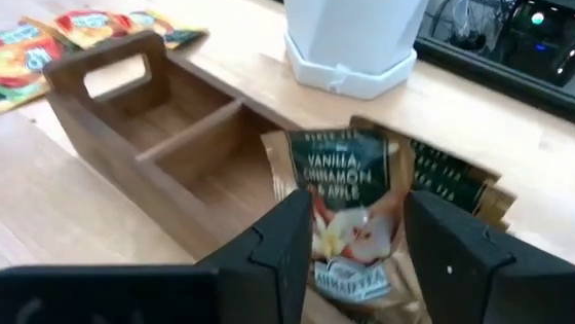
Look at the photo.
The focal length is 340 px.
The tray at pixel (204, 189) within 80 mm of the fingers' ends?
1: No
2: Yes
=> 1
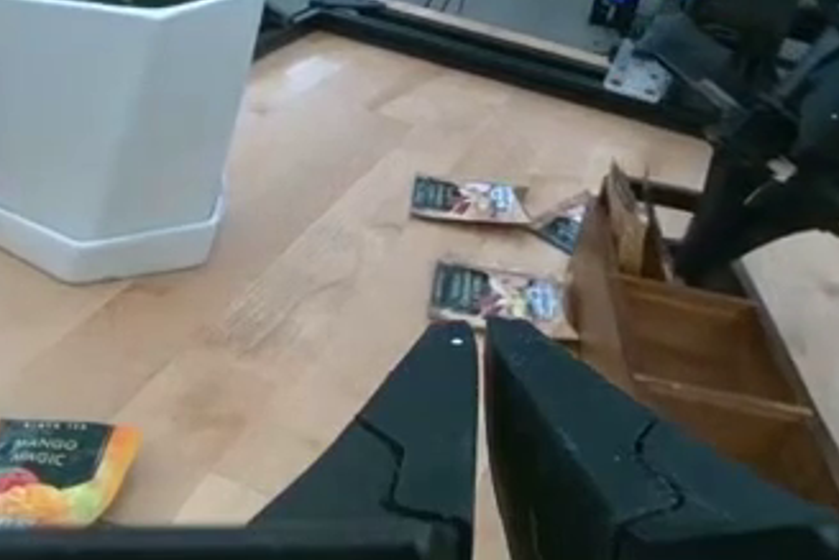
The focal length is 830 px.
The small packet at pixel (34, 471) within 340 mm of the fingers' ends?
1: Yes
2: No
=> 1
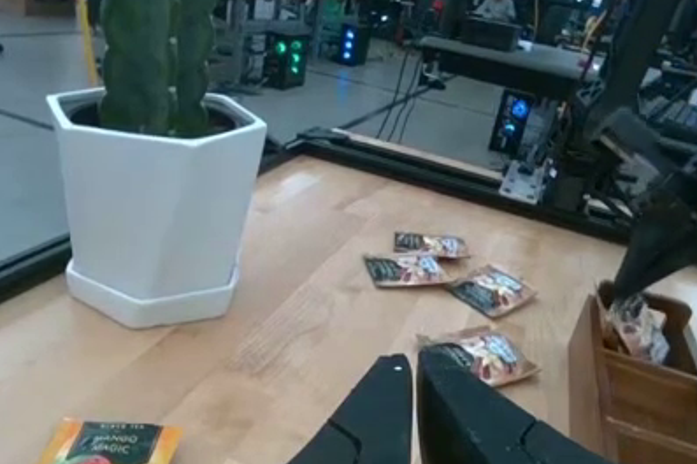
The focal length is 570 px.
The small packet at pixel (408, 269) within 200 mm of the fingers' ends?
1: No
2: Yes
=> 1
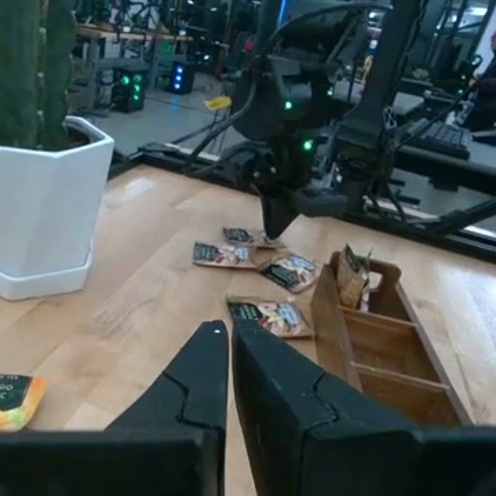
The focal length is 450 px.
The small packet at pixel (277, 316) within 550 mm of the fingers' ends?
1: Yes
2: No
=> 1
